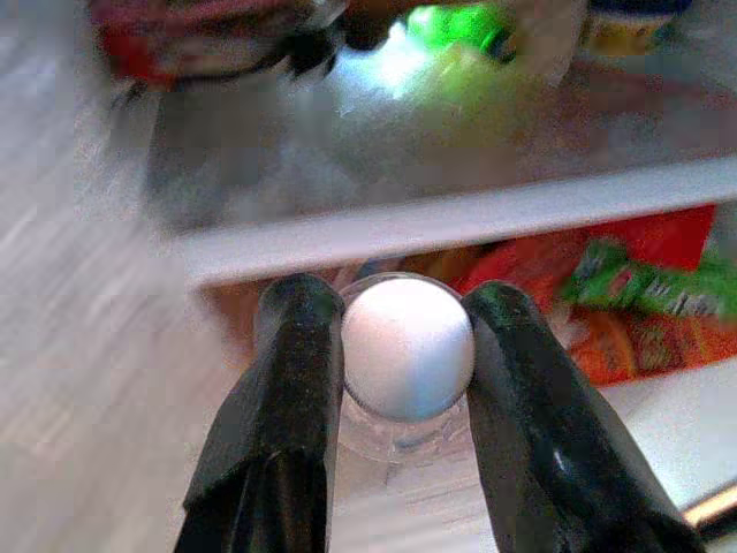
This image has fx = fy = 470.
measured depth of the white-capped bottle at pixel x=408, y=351 ... 9 cm
camera proximity the spot at pixel x=514, y=179 vs the spot at pixel x=480, y=432 ... the spot at pixel x=480, y=432
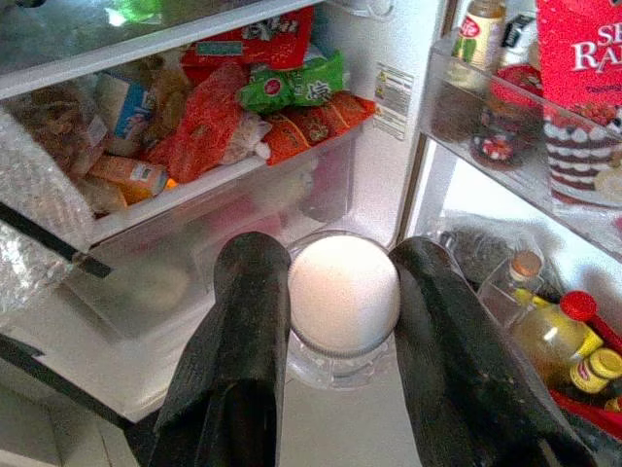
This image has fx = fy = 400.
measured depth of the spot at pixel x=376, y=47 ... 53 cm
camera proximity the spot at pixel x=40, y=291 vs the spot at pixel x=475, y=223 ... the spot at pixel x=40, y=291
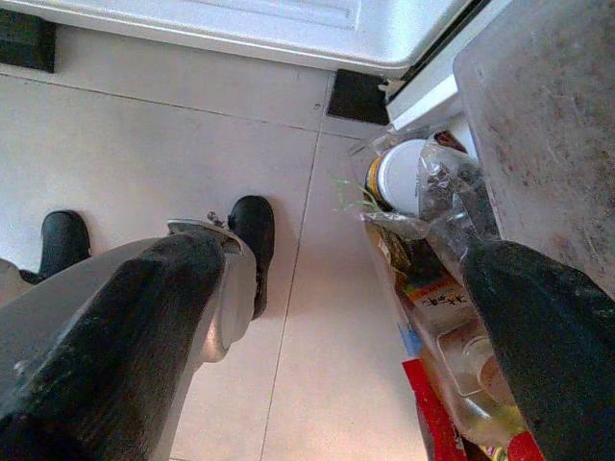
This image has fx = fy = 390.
measured depth of the spot at pixel x=268, y=281 ... 66 cm
